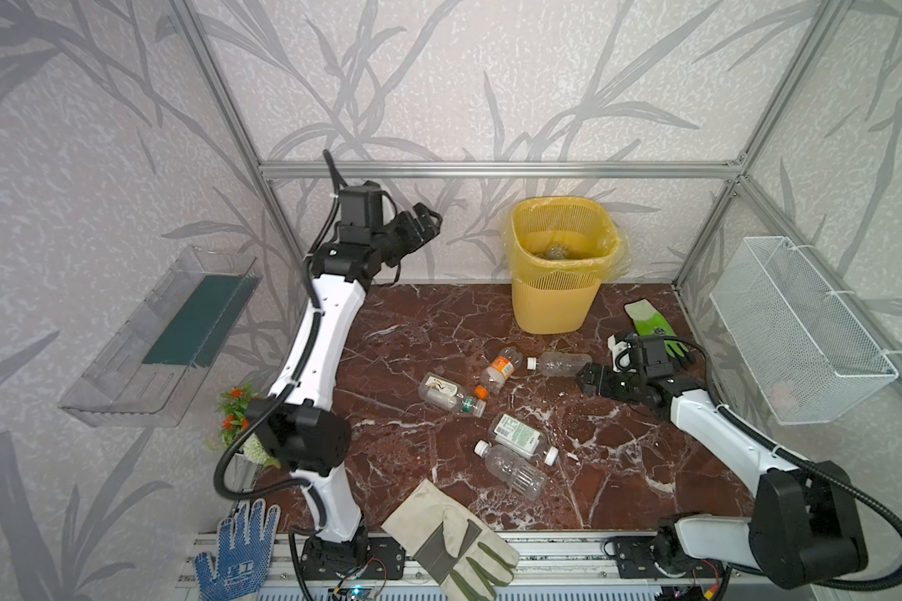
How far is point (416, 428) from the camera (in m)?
0.93
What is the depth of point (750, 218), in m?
0.98
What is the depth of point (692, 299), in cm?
124.3
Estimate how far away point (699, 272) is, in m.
1.20
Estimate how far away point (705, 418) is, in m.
0.55
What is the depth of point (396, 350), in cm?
108.0
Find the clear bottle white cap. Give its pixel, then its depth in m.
(557, 252), 1.072 m
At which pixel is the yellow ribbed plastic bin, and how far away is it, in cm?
(561, 247), 108.0 cm
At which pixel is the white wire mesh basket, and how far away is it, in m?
(808, 357), 0.652 m
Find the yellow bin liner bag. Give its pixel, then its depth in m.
(571, 232), 1.098 m
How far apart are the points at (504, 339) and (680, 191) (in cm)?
62.6
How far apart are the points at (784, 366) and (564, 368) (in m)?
0.46
